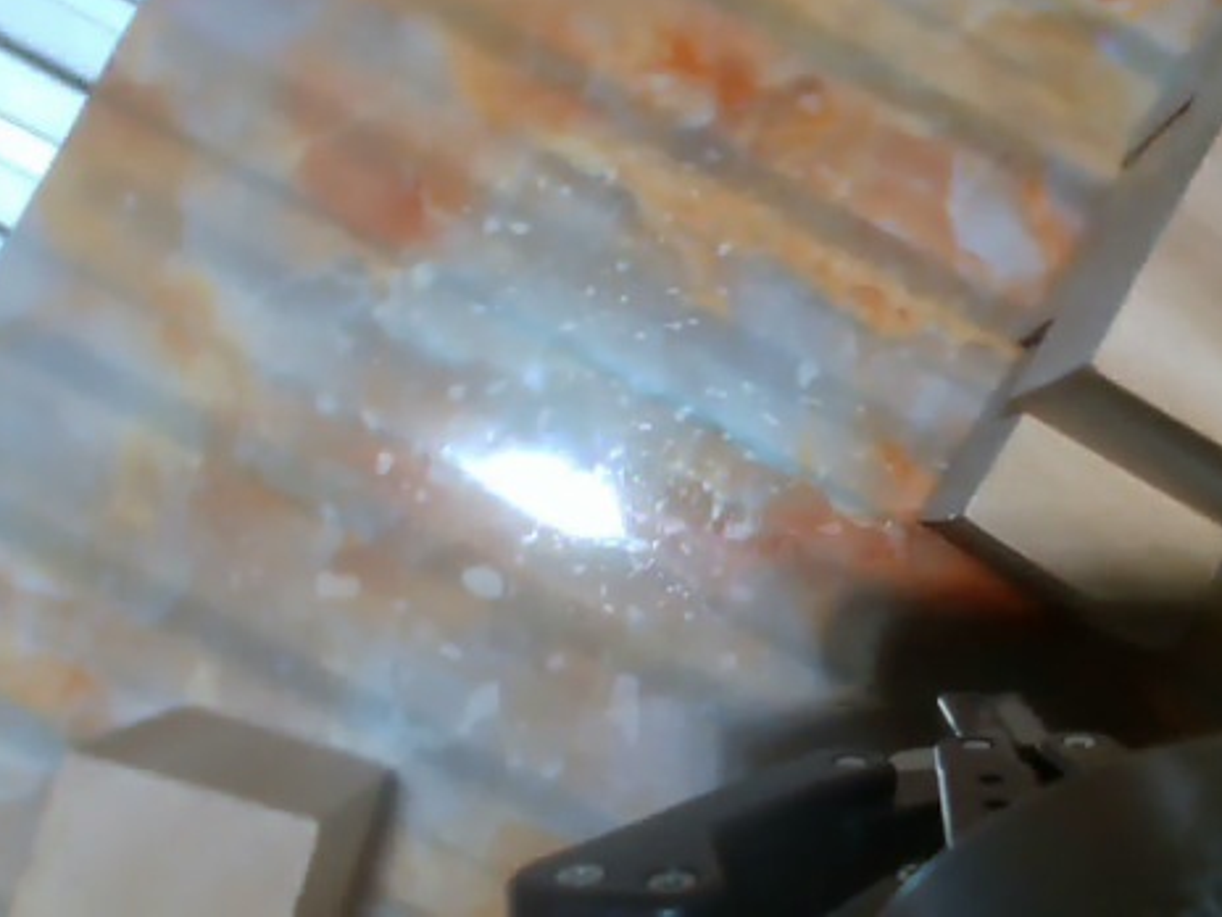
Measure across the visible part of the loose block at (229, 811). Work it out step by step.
Actual size: about 8.7 cm
Edge pixels: (43, 811), (391, 811)
Apparent size = 391 - 43 = 348 px
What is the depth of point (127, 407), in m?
0.328
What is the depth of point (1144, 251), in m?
0.242
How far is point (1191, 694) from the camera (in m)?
0.347
